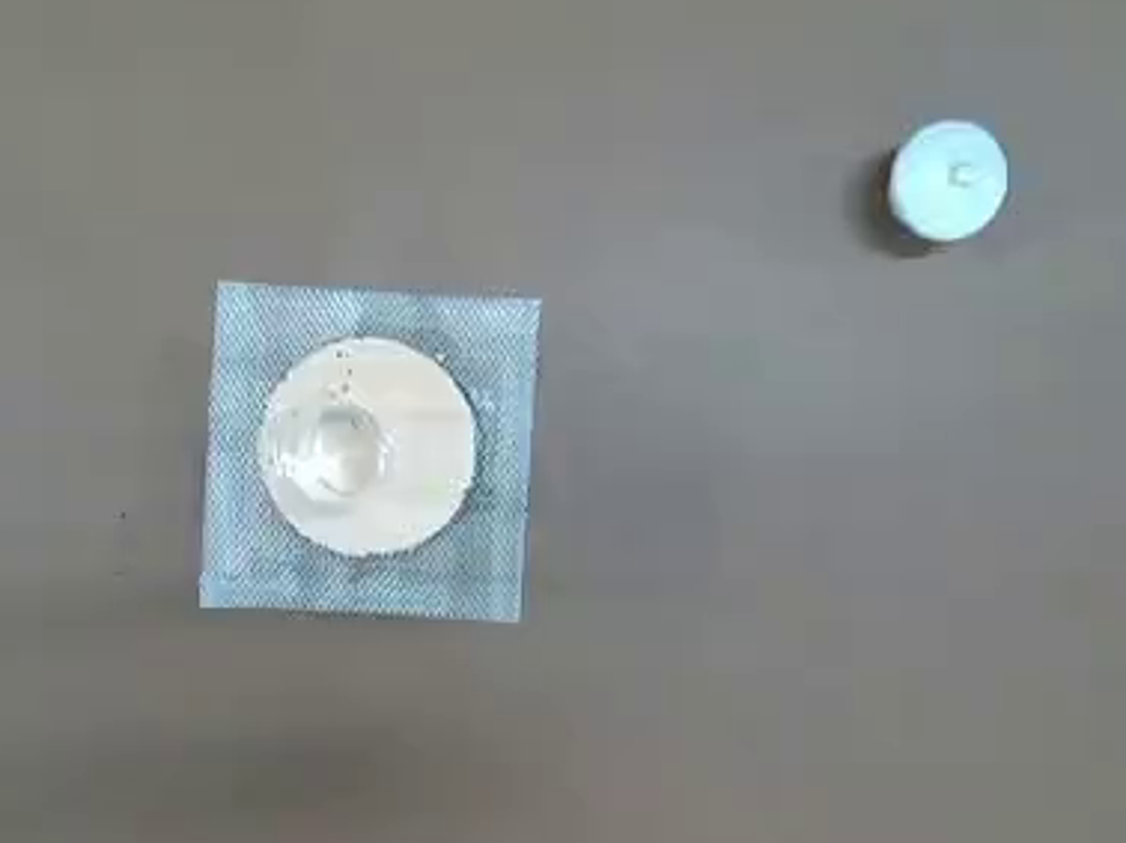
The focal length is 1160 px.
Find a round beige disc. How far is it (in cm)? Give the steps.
Pixel: (367, 439)
Endpoints: (367, 338), (367, 555)
Size in pixels = 555 − 338 = 217 px
Real size ≈ 8.3 cm
Depth = focal length × real size / size in pixels = 1160 × 8.3 / 217 = 44.4 cm
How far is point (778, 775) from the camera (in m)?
0.581
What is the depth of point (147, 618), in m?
0.585
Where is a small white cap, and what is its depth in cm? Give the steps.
Pixel: (951, 168)
Endpoints: (934, 238), (963, 122)
Size in pixels = √((963 − 934)² + (238 − 122)²) = 120 px
Real size ≈ 5.2 cm
Depth = focal length × real size / size in pixels = 1160 × 5.2 / 120 = 50.3 cm
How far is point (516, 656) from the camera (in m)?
0.580
